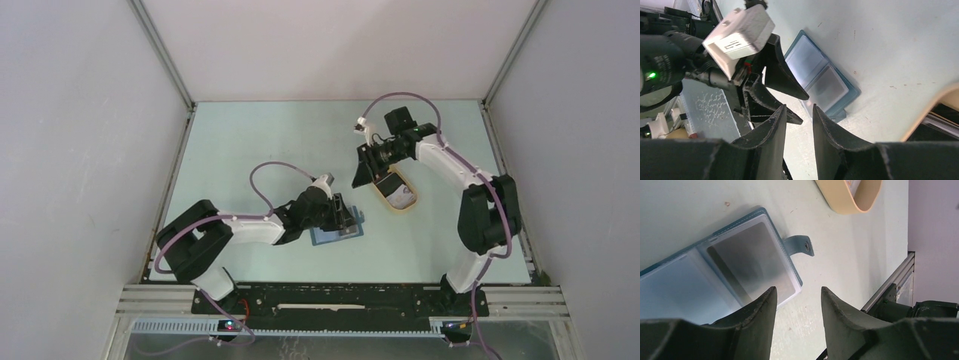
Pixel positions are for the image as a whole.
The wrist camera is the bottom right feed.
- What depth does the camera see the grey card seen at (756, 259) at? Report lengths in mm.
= 153
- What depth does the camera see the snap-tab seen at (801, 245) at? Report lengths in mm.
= 174
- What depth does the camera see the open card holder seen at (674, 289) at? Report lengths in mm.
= 120
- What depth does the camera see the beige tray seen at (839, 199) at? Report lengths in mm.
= 205
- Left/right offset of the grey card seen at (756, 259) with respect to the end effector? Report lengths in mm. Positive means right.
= -40
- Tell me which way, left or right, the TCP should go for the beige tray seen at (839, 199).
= right
